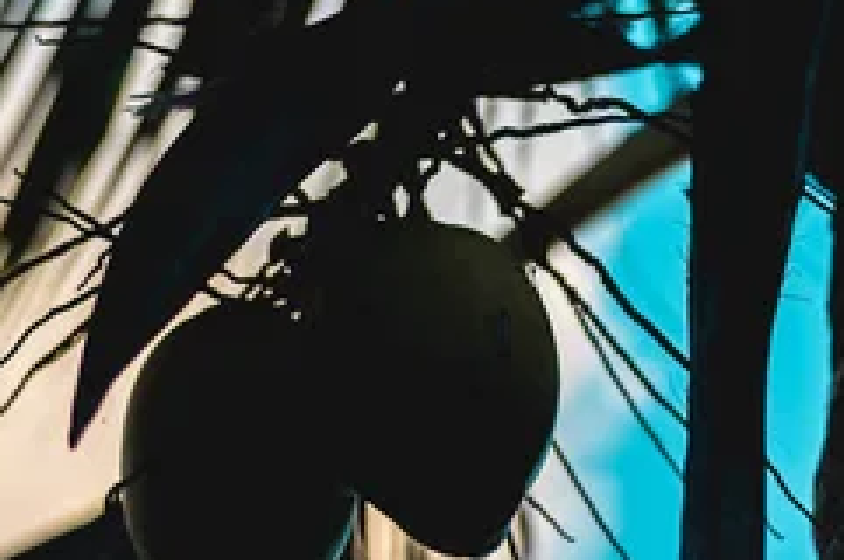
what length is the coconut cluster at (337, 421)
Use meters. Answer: Around 0.33 m.
